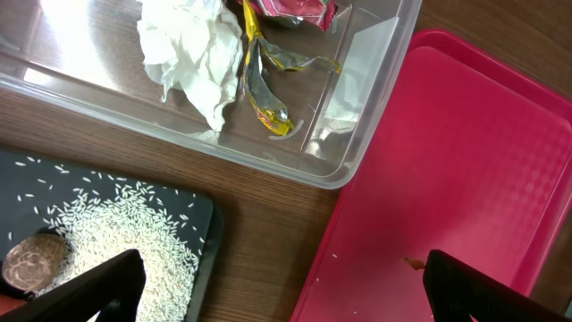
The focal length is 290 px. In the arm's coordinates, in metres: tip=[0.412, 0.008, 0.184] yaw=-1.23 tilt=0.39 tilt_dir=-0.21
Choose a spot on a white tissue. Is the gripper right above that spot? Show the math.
White tissue: at (189, 30)
Spot straight below the gripper: (243, 171)
Error right in the image ≈ -0.044 m
Error up in the image ≈ 0.118 m
Image right, in the arm's axes = (cos(yaw), sin(yaw)) = (cos(-1.23), sin(-1.23)) = (0.334, -0.942)
Image up, in the arm's axes = (-sin(yaw), cos(yaw)) = (0.942, 0.334)
Move = error right × image right + error up × image up = -0.044 × (0.334, -0.942) + 0.118 × (0.942, 0.334) = (0.096, 0.081) m
New position = tip + move = (0.412, 0.008) + (0.096, 0.081) = (0.508, 0.089) m
Distance to move = √(0.096² + 0.081²) = 0.126 m
Lined up (within 0.02 m)? 0.126 ≥ 0.02, so no
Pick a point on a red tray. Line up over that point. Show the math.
Red tray: at (459, 187)
Spot straight below the gripper: (243, 171)
Error right in the image ≈ 0.250 m
Error up in the image ≈ -0.025 m
Image right, in the arm's axes = (cos(yaw), sin(yaw)) = (cos(-1.23), sin(-1.23)) = (0.334, -0.942)
Image up, in the arm's axes = (-sin(yaw), cos(yaw)) = (0.942, 0.334)
Move = error right × image right + error up × image up = 0.250 × (0.334, -0.942) + (-0.025) × (0.942, 0.334) = (0.060, -0.244) m
New position = tip + move = (0.412, 0.008) + (0.060, -0.244) = (0.472, -0.236) m
Distance to move = √(0.060² + (-0.244)²) = 0.251 m
Lined up to begin with (within 0.02 m)? 0.251 ≥ 0.02, so no
